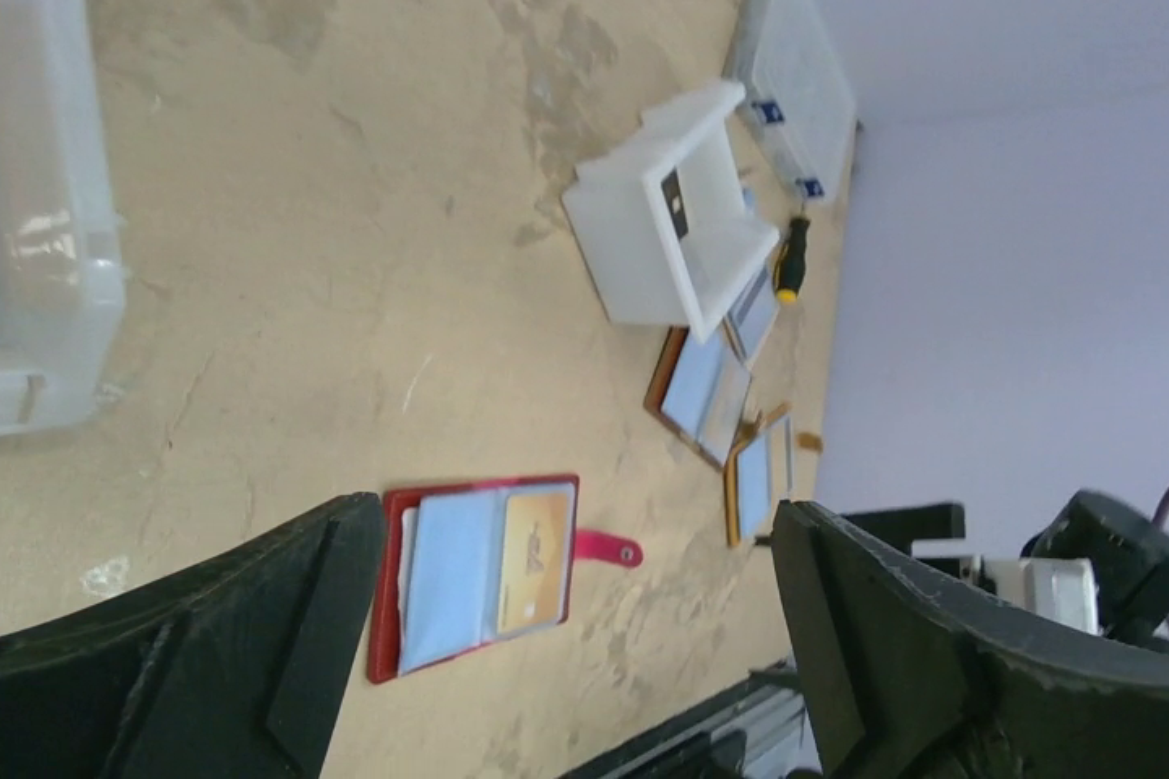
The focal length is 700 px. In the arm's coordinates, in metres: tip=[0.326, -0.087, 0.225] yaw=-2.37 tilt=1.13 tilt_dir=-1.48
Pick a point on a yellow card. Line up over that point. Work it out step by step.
Yellow card: at (538, 510)
Going straight down, the gripper lands at: (158, 431)
Error right in the image ≈ 0.215 m
Error up in the image ≈ -0.069 m
Image right, in the arm's axes = (cos(yaw), sin(yaw)) = (cos(-2.37), sin(-2.37)) = (-0.717, -0.697)
Image up, in the arm's axes = (-sin(yaw), cos(yaw)) = (0.697, -0.717)
Move = error right * image right + error up * image up = 0.215 * (-0.717, -0.697) + (-0.069) * (0.697, -0.717) = (-0.202, -0.100) m
New position = tip + move = (0.326, -0.087) + (-0.202, -0.100) = (0.124, -0.187) m
Length of the move = sqrt((-0.202)^2 + (-0.100)^2) = 0.225 m
Lined up before moving (within 0.02 m)? 0.225 >= 0.02, so no
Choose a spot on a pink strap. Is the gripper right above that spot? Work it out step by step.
Pink strap: at (604, 547)
Going straight down, the gripper lands at: (158, 431)
Error right in the image ≈ 0.294 m
Error up in the image ≈ -0.113 m
Image right, in the arm's axes = (cos(yaw), sin(yaw)) = (cos(-2.37), sin(-2.37)) = (-0.717, -0.697)
Image up, in the arm's axes = (-sin(yaw), cos(yaw)) = (0.697, -0.717)
Move = error right * image right + error up * image up = 0.294 * (-0.717, -0.697) + (-0.113) * (0.697, -0.717) = (-0.290, -0.124) m
New position = tip + move = (0.326, -0.087) + (-0.290, -0.124) = (0.036, -0.211) m
Length of the move = sqrt((-0.290)^2 + (-0.124)^2) = 0.315 m
Lined up (within 0.02 m)? 0.315 >= 0.02, so no
